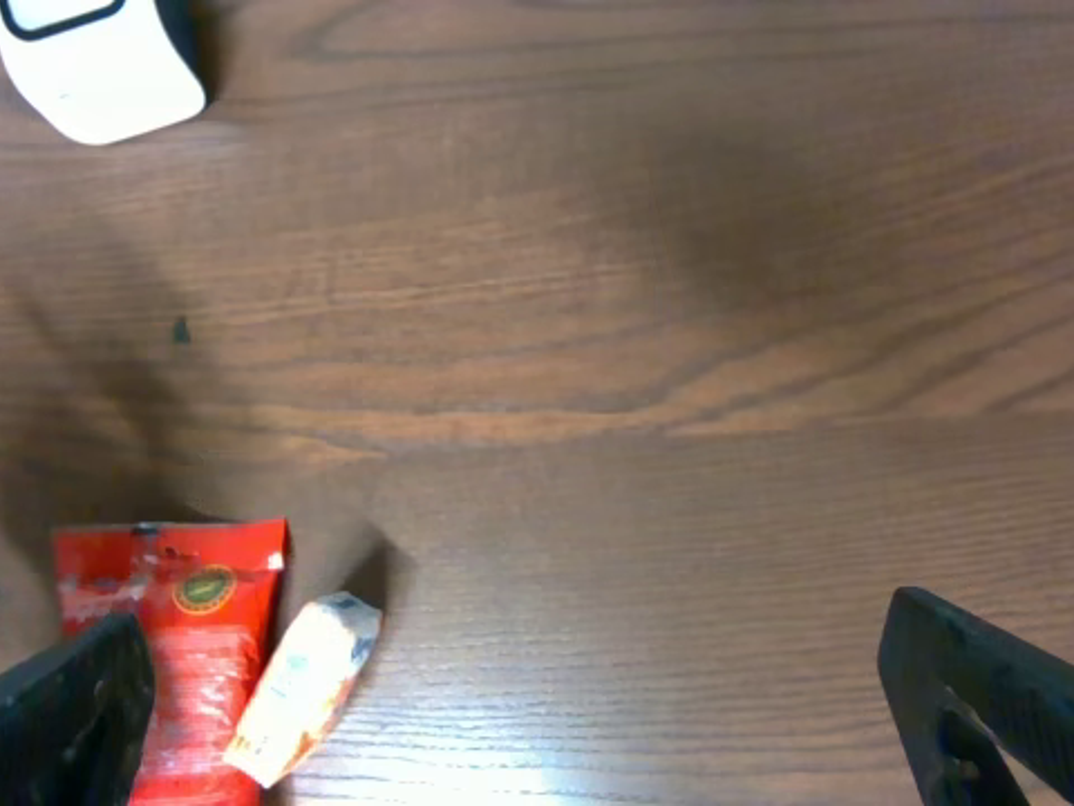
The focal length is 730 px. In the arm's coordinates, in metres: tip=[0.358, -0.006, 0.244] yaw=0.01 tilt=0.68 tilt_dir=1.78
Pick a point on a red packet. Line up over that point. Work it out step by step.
Red packet: pixel (171, 572)
Going straight down, the gripper lands at: (586, 603)
Error right in the image ≈ -0.199 m
Error up in the image ≈ 0.012 m
Image right, in the arm's axes = (cos(yaw), sin(yaw)) = (cos(0.01), sin(0.01)) = (1.000, 0.010)
Image up, in the arm's axes = (-sin(yaw), cos(yaw)) = (-0.010, 1.000)
Move = error right * image right + error up * image up = -0.199 * (1.000, 0.010) + 0.012 * (-0.010, 1.000) = (-0.199, 0.010) m
Goal = tip + move = (0.358, -0.006) + (-0.199, 0.010) = (0.159, 0.004) m
Distance to move = sqrt((-0.199)^2 + 0.010^2) = 0.199 m
Lined up before the move (within 0.02 m)? 0.199 >= 0.02, so no
